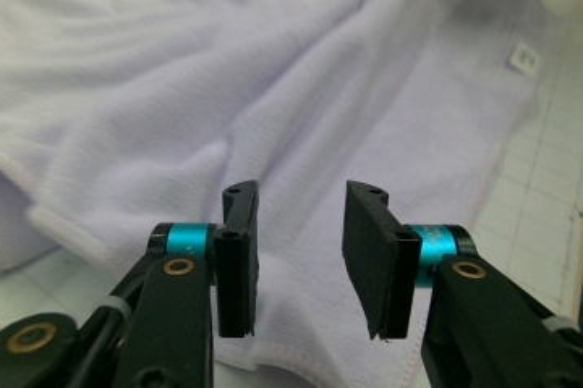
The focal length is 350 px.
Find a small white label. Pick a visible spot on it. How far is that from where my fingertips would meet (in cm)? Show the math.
Where the fingertips would meet: at (297, 217), depth ≈ 11.4 cm
Small white label: at (525, 57), depth ≈ 25.5 cm
Ahead = object depth - fingertip depth = 25.5 - 11.4 = 14.1 cm
Right of the fingertips ≈ 17.9 cm
Down from the fingertips ≈ -10.8 cm
Straight-line distance = √(ahead² + right² + down²) = √(14.1² + 17.9² + (-10.8)²) = 25.2 cm
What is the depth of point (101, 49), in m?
0.246
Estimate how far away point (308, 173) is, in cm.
18.8
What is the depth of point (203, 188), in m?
0.171
